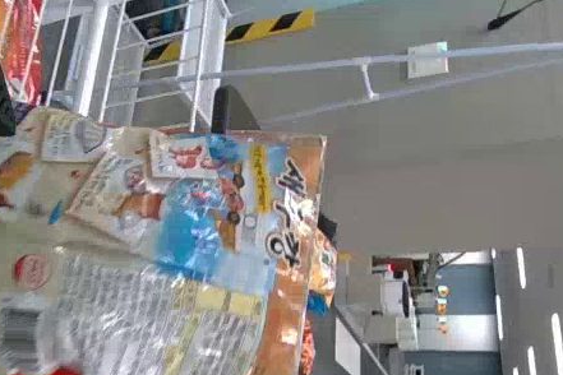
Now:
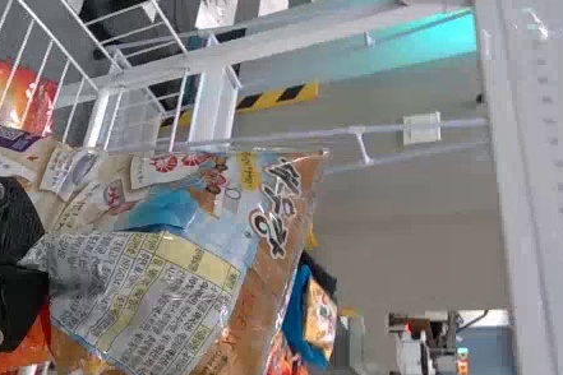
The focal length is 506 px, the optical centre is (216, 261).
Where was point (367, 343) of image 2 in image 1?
[351, 284]
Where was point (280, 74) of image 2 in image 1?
[272, 1]
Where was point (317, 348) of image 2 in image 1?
[318, 296]
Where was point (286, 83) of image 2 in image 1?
[280, 12]
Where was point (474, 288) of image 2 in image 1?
[473, 230]
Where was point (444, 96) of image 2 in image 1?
[453, 23]
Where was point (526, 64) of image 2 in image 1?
out of view
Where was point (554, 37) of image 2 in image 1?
out of view
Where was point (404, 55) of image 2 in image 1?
out of view
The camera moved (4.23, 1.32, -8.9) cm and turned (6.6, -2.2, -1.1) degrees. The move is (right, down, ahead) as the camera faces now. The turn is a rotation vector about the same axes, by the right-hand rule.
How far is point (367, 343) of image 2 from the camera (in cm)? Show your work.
Same point in image 1: (351, 284)
Lens distortion: small
With the camera's turn undone = (351, 284) rotated by (-6.6, 2.2, 1.1) degrees = (373, 346)
Shift in x = 373 - 367 = 6 px, too small to triangulate
Depth by eye ≈ 614.4 cm
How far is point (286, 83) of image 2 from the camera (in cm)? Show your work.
Same point in image 1: (280, 12)
Lens distortion: small
With the camera's turn undone = (280, 12) rotated by (-6.6, 2.2, 1.1) degrees = (300, 81)
Shift in x = 300 - 286 = 14 px
Pixels from centre = 300 - 216 = 84 px
Depth = (focal length · move right - pixels from centre · move ahead) / shift = (506 · 4.23 - 84 · (-8.9)) / 14 = (2140.38 - (-747.6)) / 14 = 2887.98 / 14 = 206.3 cm
